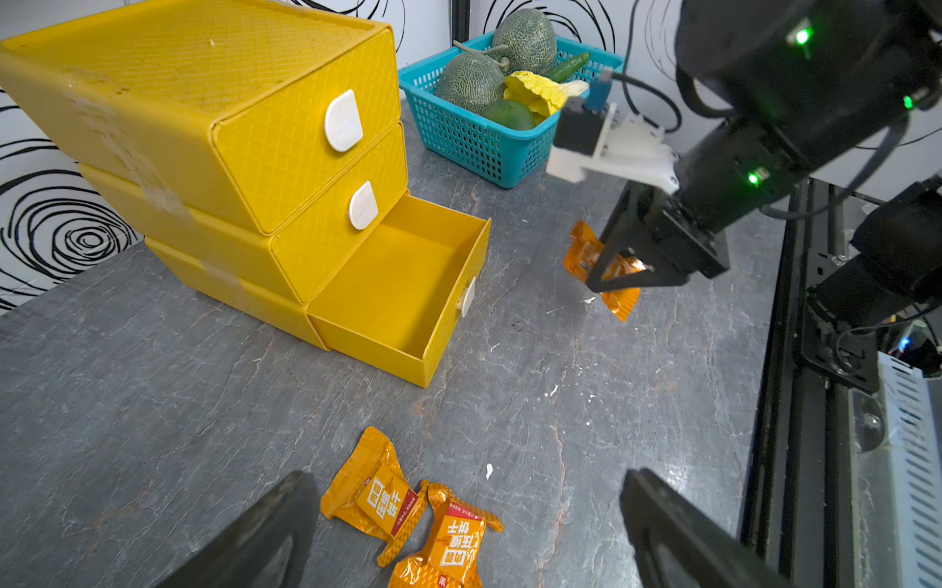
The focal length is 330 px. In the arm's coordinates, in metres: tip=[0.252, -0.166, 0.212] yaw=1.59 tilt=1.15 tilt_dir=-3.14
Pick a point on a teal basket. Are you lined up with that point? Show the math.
Teal basket: pixel (498, 152)
Going straight down, the gripper lands at: (459, 542)
Offset right in the image ≈ 0.048 m
Offset up in the image ≈ 0.418 m
Image right, in the arm's axes = (cos(yaw), sin(yaw)) = (cos(1.59), sin(1.59)) = (-0.019, 1.000)
Image up, in the arm's axes = (-sin(yaw), cos(yaw)) = (-1.000, -0.019)
Move = offset right × image right + offset up × image up = 0.048 × (-0.019, 1.000) + 0.418 × (-1.000, -0.019) = (-0.419, 0.040) m
Goal = tip + move = (0.252, -0.166) + (-0.419, 0.040) = (-0.167, -0.126) m
Length of the move = √((-0.419)² + 0.040²) = 0.421 m
Lined up (within 0.02 m)? 0.421 ≥ 0.02, so no
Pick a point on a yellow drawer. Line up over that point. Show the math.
Yellow drawer: pixel (184, 94)
Going straight down, the gripper lands at: (459, 542)
Offset right in the image ≈ -0.168 m
Offset up in the image ≈ 0.188 m
Image right, in the arm's axes = (cos(yaw), sin(yaw)) = (cos(1.59), sin(1.59)) = (-0.019, 1.000)
Image up, in the arm's axes = (-sin(yaw), cos(yaw)) = (-1.000, -0.019)
Move = offset right × image right + offset up × image up = -0.168 × (-0.019, 1.000) + 0.188 × (-1.000, -0.019) = (-0.185, -0.172) m
Goal = tip + move = (0.252, -0.166) + (-0.185, -0.172) = (0.067, -0.338) m
Length of the move = √((-0.185)² + (-0.172)²) = 0.253 m
Lined up to begin with (within 0.02 m)? 0.253 ≥ 0.02, so no
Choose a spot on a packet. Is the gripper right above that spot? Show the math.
Packet: pixel (371, 497)
Going straight down, the gripper lands at: (459, 542)
Offset right in the image ≈ -0.069 m
Offset up in the image ≈ 0.027 m
Image right, in the arm's axes = (cos(yaw), sin(yaw)) = (cos(1.59), sin(1.59)) = (-0.019, 1.000)
Image up, in the arm's axes = (-sin(yaw), cos(yaw)) = (-1.000, -0.019)
Move = offset right × image right + offset up × image up = -0.069 × (-0.019, 1.000) + 0.027 × (-1.000, -0.019) = (-0.026, -0.070) m
Goal = tip + move = (0.252, -0.166) + (-0.026, -0.070) = (0.226, -0.236) m
Length of the move = √((-0.026)² + (-0.070)²) = 0.075 m
Lined up (within 0.02 m)? 0.075 ≥ 0.02, so no
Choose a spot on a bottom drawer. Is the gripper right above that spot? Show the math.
Bottom drawer: pixel (384, 313)
Going straight down, the gripper lands at: (459, 542)
Offset right in the image ≈ -0.088 m
Offset up in the image ≈ 0.200 m
Image right, in the arm's axes = (cos(yaw), sin(yaw)) = (cos(1.59), sin(1.59)) = (-0.019, 1.000)
Image up, in the arm's axes = (-sin(yaw), cos(yaw)) = (-1.000, -0.019)
Move = offset right × image right + offset up × image up = -0.088 × (-0.019, 1.000) + 0.200 × (-1.000, -0.019) = (-0.198, -0.092) m
Goal = tip + move = (0.252, -0.166) + (-0.198, -0.092) = (0.054, -0.258) m
Length of the move = √((-0.198)² + (-0.092)²) = 0.218 m
Lined up (within 0.02 m)? 0.218 ≥ 0.02, so no
